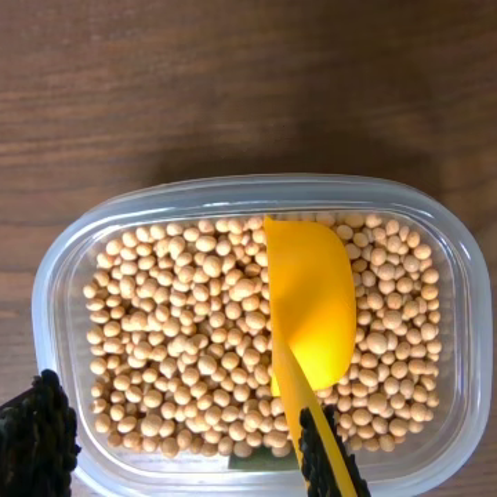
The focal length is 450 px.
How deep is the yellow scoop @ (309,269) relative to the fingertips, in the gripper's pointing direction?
61 millimetres ahead.
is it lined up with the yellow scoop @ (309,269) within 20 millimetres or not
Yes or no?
yes
